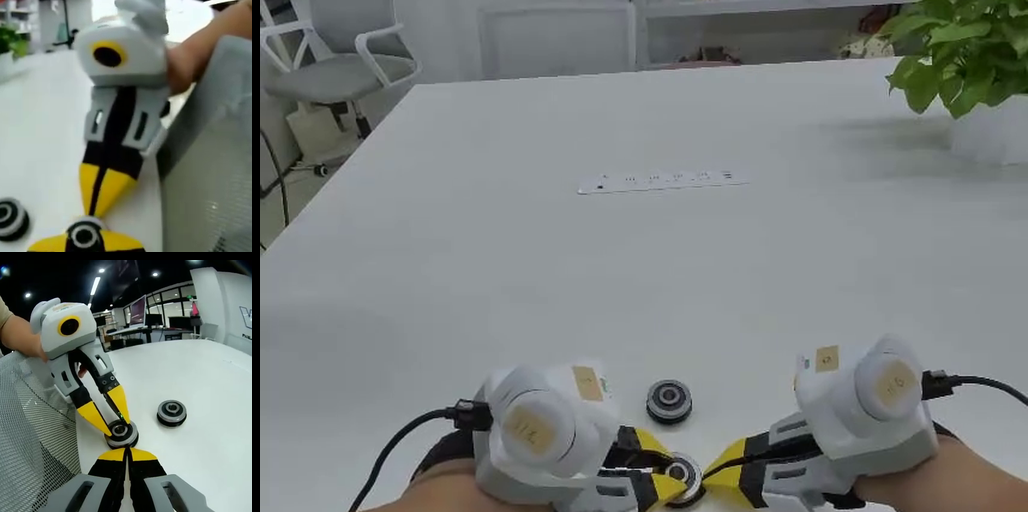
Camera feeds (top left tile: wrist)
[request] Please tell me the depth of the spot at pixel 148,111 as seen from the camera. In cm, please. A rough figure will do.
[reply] Somewhere near 15 cm.
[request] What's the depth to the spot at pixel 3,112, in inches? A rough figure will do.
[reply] Depth: 13 in.
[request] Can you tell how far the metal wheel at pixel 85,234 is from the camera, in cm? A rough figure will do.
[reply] The metal wheel at pixel 85,234 sits about 11 cm away.
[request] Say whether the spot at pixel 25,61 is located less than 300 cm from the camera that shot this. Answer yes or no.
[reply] Yes
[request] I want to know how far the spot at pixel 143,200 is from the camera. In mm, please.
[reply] About 167 mm from the camera.
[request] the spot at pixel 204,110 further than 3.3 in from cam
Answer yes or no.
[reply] Yes
